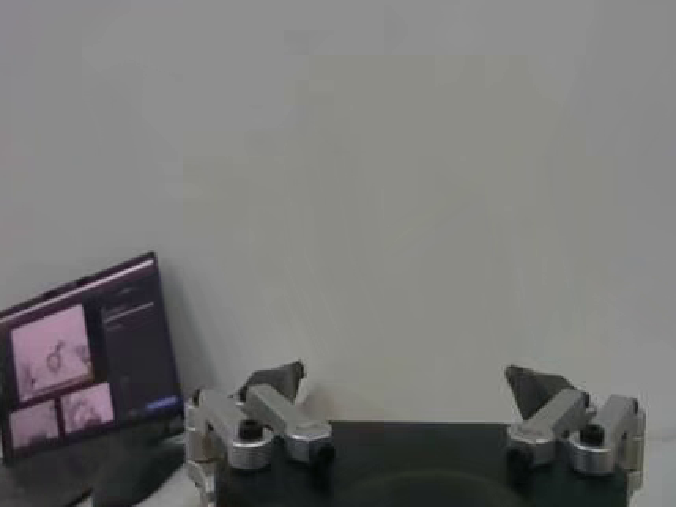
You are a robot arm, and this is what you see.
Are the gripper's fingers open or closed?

They're open, with a wide gap between the two sides.

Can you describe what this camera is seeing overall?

The view is mostly a plain, pale grey wall. A black gripper with silver jointed fingers sits along the bottom edge, and a tilted screen showing several image panels is at the lower left.

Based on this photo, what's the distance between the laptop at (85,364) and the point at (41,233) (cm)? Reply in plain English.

Roughly 23.1 cm in a straight line.

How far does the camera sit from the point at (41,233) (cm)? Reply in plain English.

It's 89.5 cm away.

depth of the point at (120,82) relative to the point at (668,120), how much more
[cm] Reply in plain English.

I'd say 24.4 cm.

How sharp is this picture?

It's rather soft and slightly blurry, with little fine detail visible.

